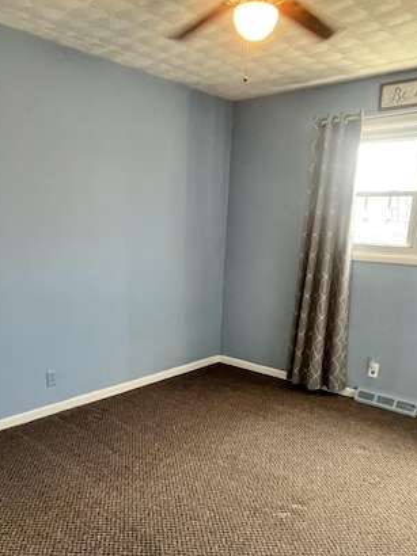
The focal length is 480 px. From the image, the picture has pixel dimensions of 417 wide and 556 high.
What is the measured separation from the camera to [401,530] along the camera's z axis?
2163 mm

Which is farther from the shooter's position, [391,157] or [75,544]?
[391,157]

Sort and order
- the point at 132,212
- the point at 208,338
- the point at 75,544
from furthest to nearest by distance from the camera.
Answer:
the point at 208,338 → the point at 132,212 → the point at 75,544

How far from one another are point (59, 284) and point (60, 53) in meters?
1.45

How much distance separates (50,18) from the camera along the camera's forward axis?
288cm

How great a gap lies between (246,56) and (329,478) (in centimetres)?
271

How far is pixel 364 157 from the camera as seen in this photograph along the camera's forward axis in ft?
13.0

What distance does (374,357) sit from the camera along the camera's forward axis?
3839mm

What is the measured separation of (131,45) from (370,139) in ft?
6.19

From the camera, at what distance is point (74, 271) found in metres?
3.43

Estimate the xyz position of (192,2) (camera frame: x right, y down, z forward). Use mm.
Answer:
(-93, -1338, 2665)

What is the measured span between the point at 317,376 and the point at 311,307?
0.58 metres

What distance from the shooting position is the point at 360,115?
12.7ft

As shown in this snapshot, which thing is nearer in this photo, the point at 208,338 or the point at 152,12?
the point at 152,12

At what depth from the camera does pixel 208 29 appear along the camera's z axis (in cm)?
296

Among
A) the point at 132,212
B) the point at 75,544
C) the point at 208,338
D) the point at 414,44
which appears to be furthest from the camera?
the point at 208,338

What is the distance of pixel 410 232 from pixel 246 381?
179 centimetres

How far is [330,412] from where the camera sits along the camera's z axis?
3.60 metres

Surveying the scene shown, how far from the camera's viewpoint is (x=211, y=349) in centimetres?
473

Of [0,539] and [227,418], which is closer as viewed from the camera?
[0,539]

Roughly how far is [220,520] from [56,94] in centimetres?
278

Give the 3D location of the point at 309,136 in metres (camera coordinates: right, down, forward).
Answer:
(0.80, -1.10, 4.19)

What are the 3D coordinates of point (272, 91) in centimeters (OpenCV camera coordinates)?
(51, -148, 432)
